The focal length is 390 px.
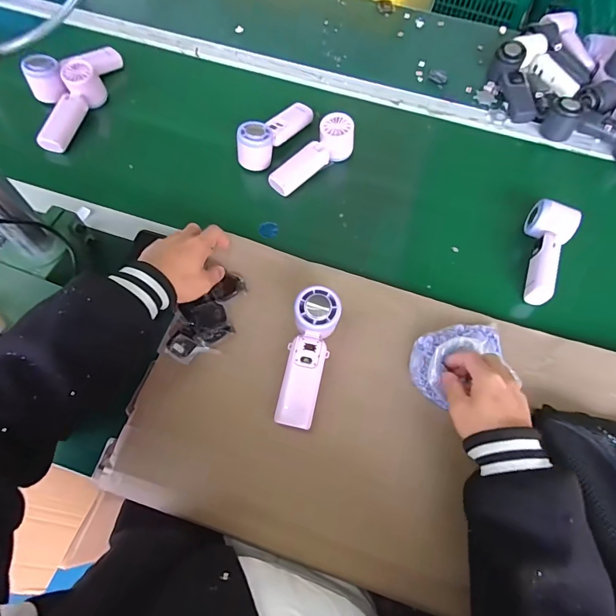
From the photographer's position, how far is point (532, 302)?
544mm

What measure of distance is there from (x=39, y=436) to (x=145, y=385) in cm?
14.3

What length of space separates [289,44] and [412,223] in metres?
0.486

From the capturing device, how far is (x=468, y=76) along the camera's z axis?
77.3 cm

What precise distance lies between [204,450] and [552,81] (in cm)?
86.7

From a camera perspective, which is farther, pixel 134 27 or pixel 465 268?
pixel 134 27

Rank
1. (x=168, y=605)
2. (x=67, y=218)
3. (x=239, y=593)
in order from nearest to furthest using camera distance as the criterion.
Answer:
(x=168, y=605) → (x=239, y=593) → (x=67, y=218)

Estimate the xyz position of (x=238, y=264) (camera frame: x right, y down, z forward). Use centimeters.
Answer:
(-9.4, -5.9, 53.4)

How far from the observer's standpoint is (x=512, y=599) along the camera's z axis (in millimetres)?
328

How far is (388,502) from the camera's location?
48.7cm

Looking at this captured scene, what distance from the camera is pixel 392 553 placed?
0.461 meters

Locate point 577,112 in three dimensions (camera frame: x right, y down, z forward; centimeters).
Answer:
(45.6, -33.1, 66.5)

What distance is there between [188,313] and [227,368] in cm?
8.5

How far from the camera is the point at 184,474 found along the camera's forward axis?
0.472 metres

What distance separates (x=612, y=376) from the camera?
19.72 inches

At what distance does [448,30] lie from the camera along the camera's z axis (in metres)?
0.846

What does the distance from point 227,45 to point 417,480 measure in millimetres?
858

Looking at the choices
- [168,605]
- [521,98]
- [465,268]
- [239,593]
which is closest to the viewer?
[168,605]

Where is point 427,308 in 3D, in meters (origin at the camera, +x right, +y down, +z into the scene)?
(0.162, 0.001, 0.533)

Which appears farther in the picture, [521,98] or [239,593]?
[521,98]

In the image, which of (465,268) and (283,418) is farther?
(465,268)

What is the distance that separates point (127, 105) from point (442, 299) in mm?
689

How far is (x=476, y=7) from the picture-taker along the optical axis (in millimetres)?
1361
